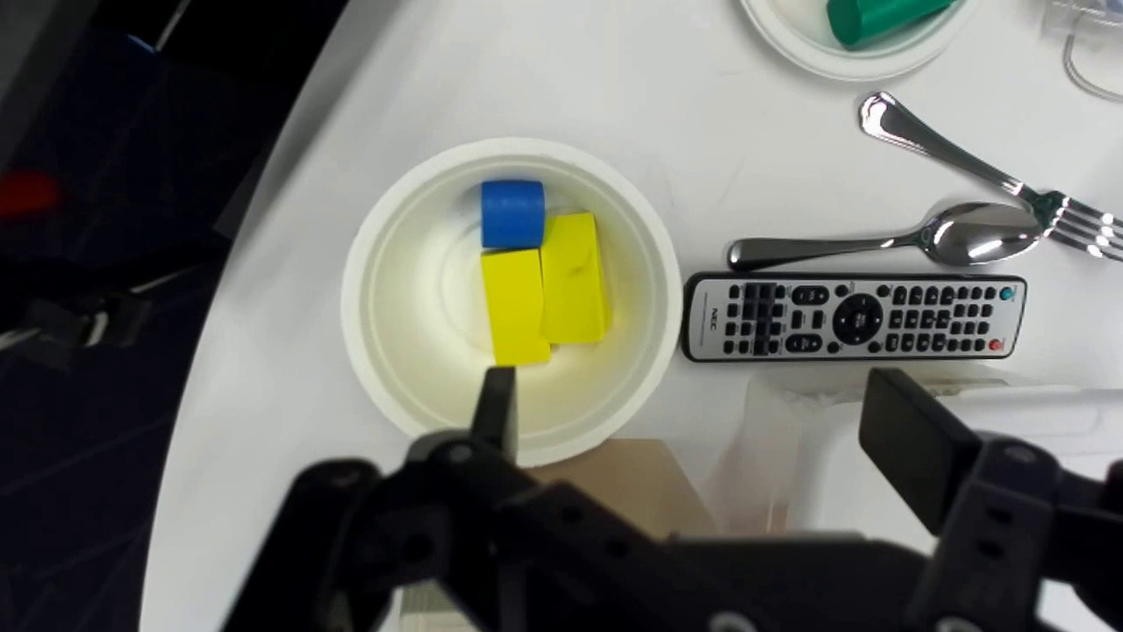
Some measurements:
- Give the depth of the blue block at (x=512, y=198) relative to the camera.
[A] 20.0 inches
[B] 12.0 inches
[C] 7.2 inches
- B
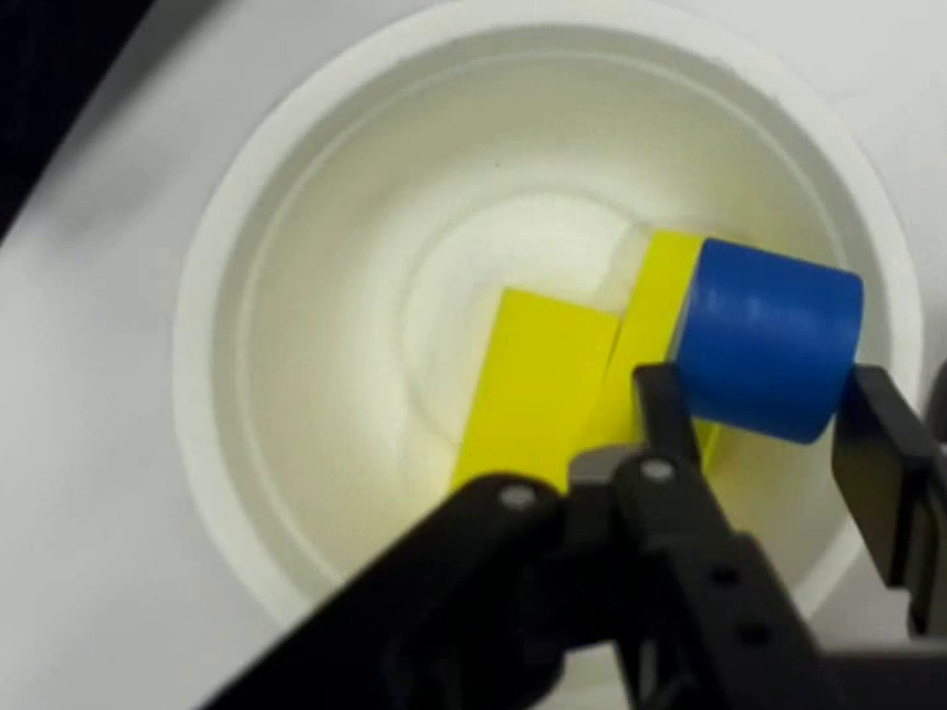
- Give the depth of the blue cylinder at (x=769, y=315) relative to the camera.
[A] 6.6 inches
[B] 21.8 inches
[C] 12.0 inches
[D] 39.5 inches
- A
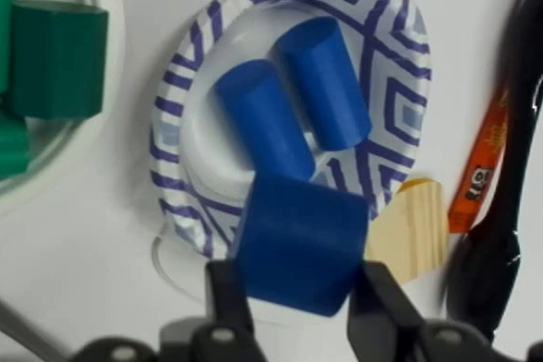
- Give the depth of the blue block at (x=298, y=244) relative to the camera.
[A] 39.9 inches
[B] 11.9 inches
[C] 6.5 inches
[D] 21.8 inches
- C
